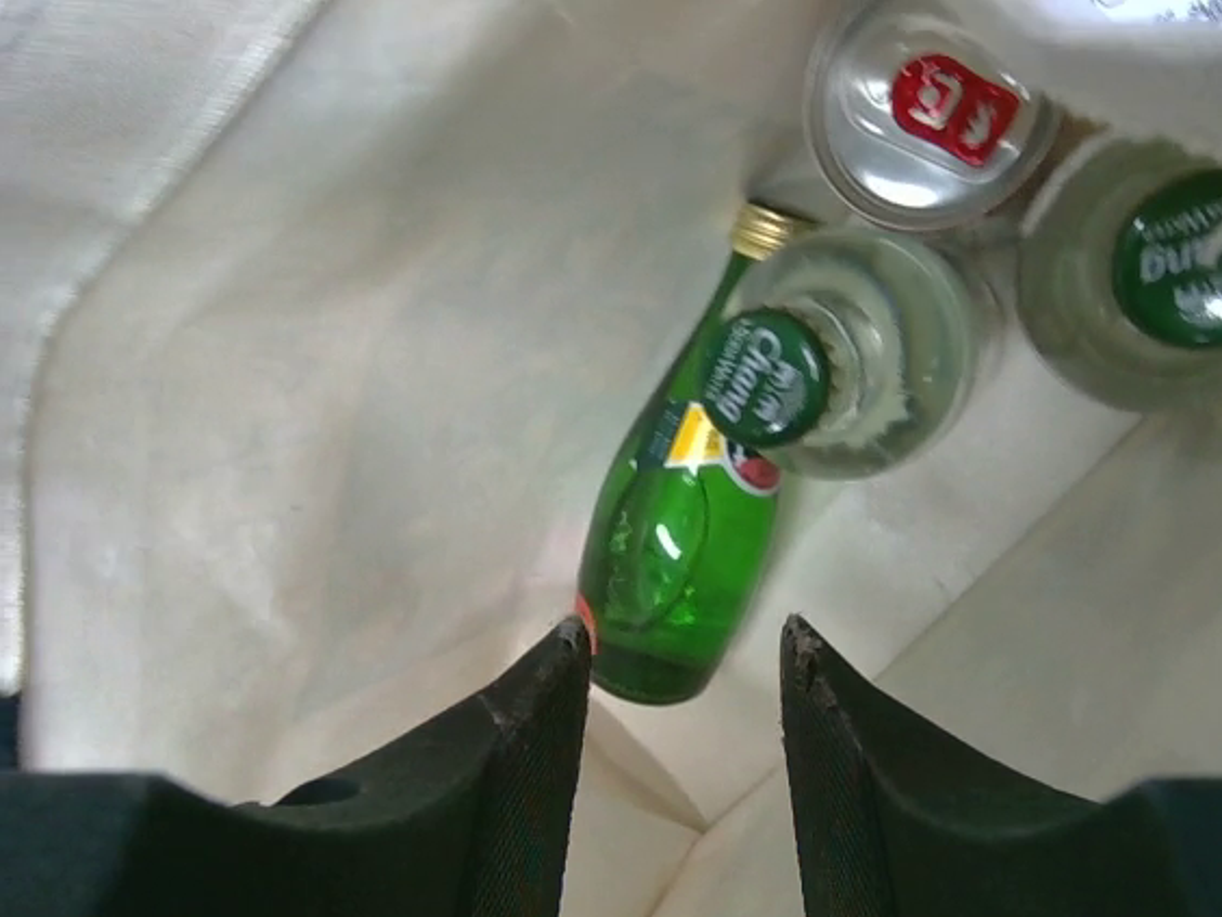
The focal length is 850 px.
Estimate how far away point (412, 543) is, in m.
0.257
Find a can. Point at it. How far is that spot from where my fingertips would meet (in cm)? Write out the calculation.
Where the fingertips would meet: pixel (681, 635), depth ≈ 14.9 cm
Can: pixel (928, 135), depth ≈ 17.0 cm
Ahead = object depth - fingertip depth = 17.0 - 14.9 = 2.1 cm
Right of the fingertips ≈ 4.9 cm
Down from the fingertips ≈ -9.8 cm
Distance = √(ahead² + right² + down²) = √(2.1² + 4.9² + (-9.8)²) = 11.2 cm
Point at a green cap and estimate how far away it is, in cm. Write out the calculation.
Location: (763, 363)
Edge pixels: (765, 308), (765, 447)
Span in the image = 447 - 308 = 139 px
True span ≈ 2.6 cm
Distance from the camera = focal length · true span / span in the image = 850 · 2.6 / 139 = 15.9 cm
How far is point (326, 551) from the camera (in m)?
0.224
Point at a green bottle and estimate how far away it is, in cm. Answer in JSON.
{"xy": [681, 527], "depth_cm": 30.0}
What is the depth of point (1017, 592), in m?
0.268
